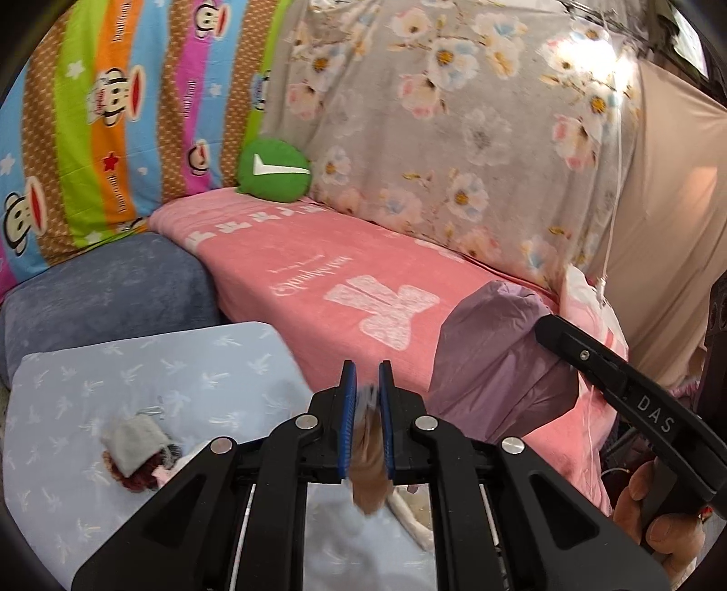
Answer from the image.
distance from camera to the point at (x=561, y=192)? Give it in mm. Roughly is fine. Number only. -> 752
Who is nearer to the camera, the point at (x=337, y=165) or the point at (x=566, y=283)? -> point at (x=566, y=283)
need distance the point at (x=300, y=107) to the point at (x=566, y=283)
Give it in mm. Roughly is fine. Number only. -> 1273
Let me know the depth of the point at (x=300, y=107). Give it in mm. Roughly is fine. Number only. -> 1012
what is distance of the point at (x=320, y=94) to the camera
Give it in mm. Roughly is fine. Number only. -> 959
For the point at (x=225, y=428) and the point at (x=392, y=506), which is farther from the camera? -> point at (x=225, y=428)
